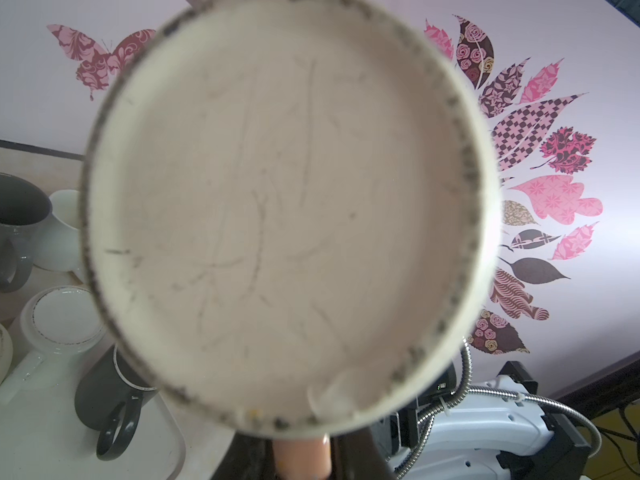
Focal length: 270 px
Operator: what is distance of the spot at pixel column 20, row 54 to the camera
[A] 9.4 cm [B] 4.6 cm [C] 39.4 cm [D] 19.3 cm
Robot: C
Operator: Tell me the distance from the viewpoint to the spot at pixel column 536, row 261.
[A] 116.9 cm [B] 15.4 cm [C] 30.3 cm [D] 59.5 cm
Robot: D
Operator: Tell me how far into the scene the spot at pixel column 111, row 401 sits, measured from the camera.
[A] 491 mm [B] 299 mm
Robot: B
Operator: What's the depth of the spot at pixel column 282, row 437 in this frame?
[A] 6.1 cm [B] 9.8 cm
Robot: A
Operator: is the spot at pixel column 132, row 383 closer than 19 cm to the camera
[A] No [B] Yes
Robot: A
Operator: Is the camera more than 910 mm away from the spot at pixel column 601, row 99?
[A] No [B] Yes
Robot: A
